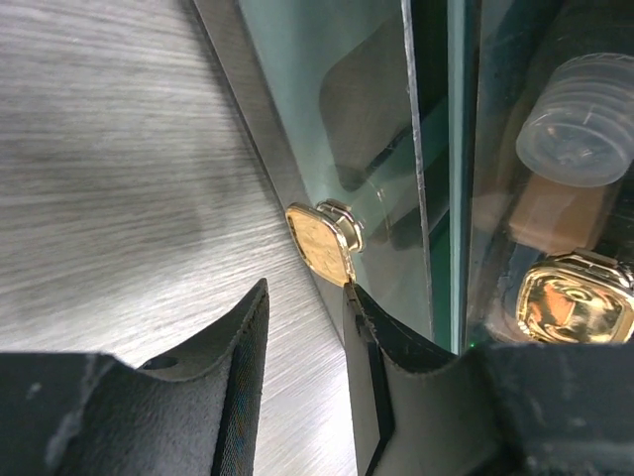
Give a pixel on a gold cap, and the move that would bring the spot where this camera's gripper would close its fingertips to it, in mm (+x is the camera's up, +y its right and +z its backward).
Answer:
(575,301), offset (2, 71, 47)

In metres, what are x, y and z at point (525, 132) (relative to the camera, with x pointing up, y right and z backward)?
(0.029, 0.056, -0.105)

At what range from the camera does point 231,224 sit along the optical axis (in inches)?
6.55

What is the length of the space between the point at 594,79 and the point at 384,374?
0.09 meters

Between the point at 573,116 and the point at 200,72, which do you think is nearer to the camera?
the point at 573,116

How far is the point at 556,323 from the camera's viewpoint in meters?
0.11

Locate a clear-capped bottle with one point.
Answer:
(580, 119)

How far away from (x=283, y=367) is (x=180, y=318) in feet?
0.31

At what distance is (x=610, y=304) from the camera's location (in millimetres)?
96

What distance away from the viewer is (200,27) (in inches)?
4.96

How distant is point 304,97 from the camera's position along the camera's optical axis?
0.16 meters

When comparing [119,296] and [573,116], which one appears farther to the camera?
[119,296]

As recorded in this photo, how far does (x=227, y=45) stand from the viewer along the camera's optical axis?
0.442ft

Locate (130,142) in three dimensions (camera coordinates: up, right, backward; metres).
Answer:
(0.031, -0.060, -0.123)

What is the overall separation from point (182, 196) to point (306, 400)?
0.627 ft

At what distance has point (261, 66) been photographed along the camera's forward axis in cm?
14.8

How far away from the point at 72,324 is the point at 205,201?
62mm

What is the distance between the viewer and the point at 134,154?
4.92 inches

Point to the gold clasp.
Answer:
[322,241]

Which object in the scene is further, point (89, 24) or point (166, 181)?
point (166, 181)
